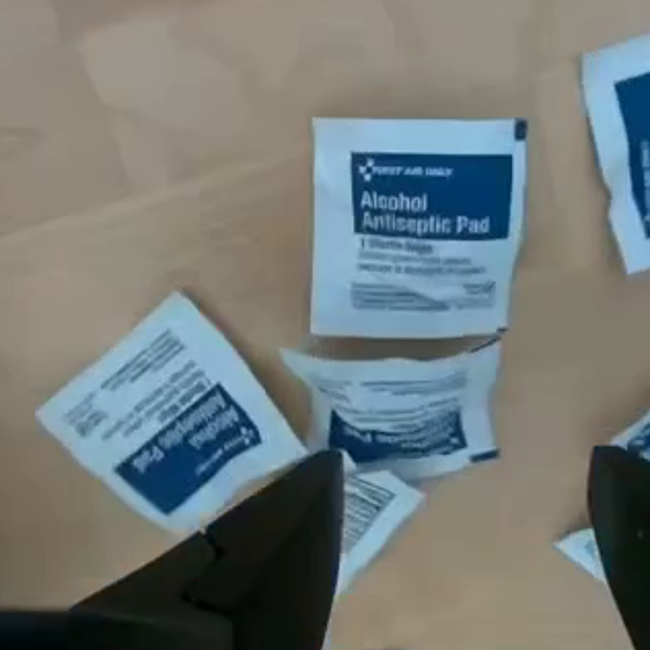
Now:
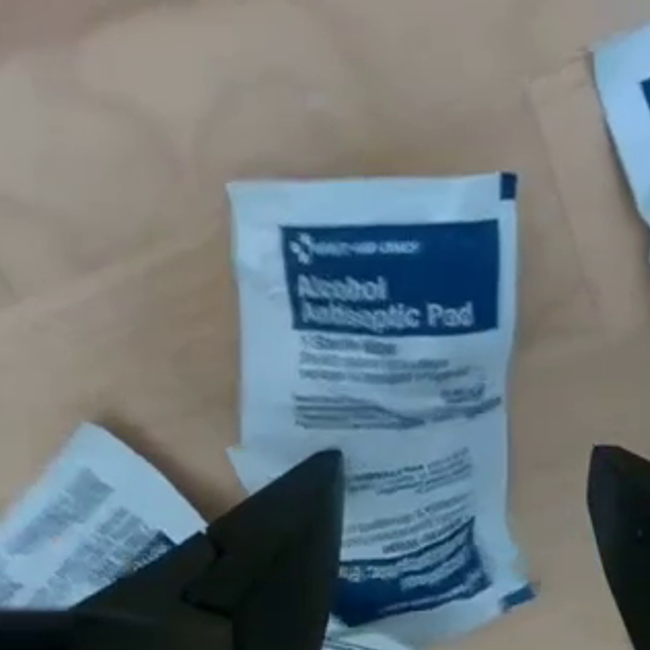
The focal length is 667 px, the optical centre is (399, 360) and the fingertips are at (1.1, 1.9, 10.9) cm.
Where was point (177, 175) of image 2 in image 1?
[272, 109]
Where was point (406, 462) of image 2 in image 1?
[431, 336]
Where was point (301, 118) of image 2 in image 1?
[365, 77]
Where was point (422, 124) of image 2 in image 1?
[455, 89]
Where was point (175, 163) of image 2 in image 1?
[272, 99]
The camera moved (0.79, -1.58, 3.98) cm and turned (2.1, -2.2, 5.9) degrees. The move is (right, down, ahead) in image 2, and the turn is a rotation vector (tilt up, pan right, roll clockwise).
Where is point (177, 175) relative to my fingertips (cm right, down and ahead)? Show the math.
Same point in image 1: (272, 109)
Lens distortion: small
With the camera's turn undone = (272, 109) rotated by (-2.1, 2.2, -5.9) degrees = (276, 151)
Shift in x = 276 - 177 = 99 px
Pixels from centre = 276 - 399 = -123 px
Depth = (focal length · move right - pixels from centre · move ahead) / shift = (667 · 0.79 - (-123) · 3.98) / 99 = (526.93 - (-489.54)) / 99 = 1016.47 / 99 = 10.3 cm
Right of the camera = (x - centre x) · depth / focal length = (177 - 399) · 10.3 / 667 = -3.4 cm
Down from the camera = (y - centre y) · depth / focal length = (175 - 360) · 10.3 / 667 = -2.9 cm
Offset = (right, down, depth) - fingertips = (-3.4, -2.9, 10.3) - (1.1, 1.9, 10.9) = (-4.5, -4.8, -0.6) cm
Between the fingers? no
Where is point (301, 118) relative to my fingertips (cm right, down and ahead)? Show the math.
Same point in image 1: (365, 77)
Lens distortion: small
With the camera's turn undone = (365, 77) rotated by (-2.1, 2.2, -5.9) degrees = (364, 109)
Shift in x = 364 - 301 = 63 px
Pixels from centre = 364 - 399 = -35 px
Depth = (focal length · move right - pixels from centre · move ahead) / shift = (667 · 0.79 - (-35) · 3.98) / 63 = (526.93 - (-139.3)) / 63 = 666.23 / 63 = 10.6 cm
Right of the camera = (x - centre x) · depth / focal length = (301 - 399) · 10.6 / 667 = -1.6 cm
Down from the camera = (y - centre y) · depth / focal length = (118 - 360) · 10.6 / 667 = -3.8 cm
Offset = (right, down, depth) - fingertips = (-1.6, -3.8, 10.6) - (1.1, 1.9, 10.9) = (-2.7, -5.7, -0.3) cm
Between the fingers? no
